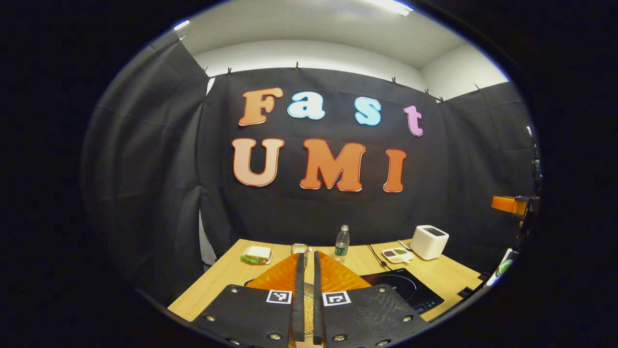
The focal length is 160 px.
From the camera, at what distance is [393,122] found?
0.796m

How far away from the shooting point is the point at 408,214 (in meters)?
0.822

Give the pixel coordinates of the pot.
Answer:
[309, 309]

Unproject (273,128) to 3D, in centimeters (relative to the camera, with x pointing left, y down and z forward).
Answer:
(20.0, -31.5, 84.2)

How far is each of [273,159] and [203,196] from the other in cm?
56.4

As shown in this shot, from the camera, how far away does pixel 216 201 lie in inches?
34.48

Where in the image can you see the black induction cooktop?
[403,285]

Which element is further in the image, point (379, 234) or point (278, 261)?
point (379, 234)

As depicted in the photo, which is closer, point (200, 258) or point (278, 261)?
point (278, 261)

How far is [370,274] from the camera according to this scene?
1.655 feet

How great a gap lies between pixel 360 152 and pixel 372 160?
0.090 meters

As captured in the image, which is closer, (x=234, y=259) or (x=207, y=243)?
(x=234, y=259)

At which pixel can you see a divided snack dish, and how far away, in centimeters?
(398, 254), 60.7 centimeters

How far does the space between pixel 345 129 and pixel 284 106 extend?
0.399 metres

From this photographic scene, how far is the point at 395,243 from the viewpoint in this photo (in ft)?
2.489

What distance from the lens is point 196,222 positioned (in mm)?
773

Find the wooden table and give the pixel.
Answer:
(217,285)

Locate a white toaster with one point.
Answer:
[429,241]

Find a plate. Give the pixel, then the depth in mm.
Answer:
(270, 257), 631 mm

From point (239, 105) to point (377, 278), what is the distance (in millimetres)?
1240

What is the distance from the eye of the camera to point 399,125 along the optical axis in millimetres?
792

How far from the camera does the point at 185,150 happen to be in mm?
718

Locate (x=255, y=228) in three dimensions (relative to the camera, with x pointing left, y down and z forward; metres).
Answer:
(0.338, 0.375, 0.897)
